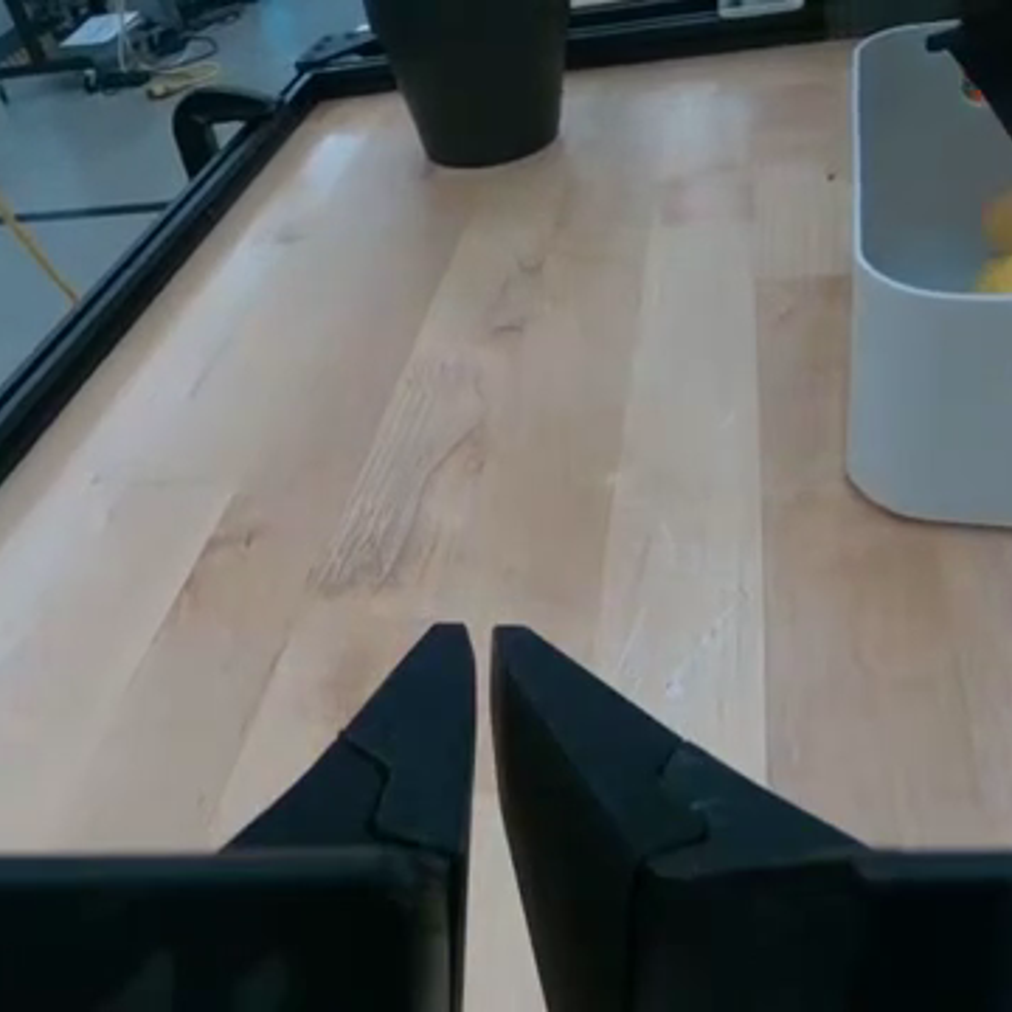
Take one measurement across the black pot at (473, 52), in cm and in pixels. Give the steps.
True size ≈ 8.9 cm
Edges: (400, 82), (560, 82)
Size in pixels = 560 - 400 = 160 px
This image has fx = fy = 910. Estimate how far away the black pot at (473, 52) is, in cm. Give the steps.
Depth = focal length * true size / size in pixels = 910 * 8.9 / 160 = 50.6 cm
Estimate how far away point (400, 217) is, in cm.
49.5
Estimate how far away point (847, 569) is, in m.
0.27
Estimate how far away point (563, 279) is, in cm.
41.5
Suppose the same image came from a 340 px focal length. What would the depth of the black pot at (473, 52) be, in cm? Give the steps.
Depth = focal length * true size / size in pixels = 340 * 8.9 / 160 = 18.9 cm
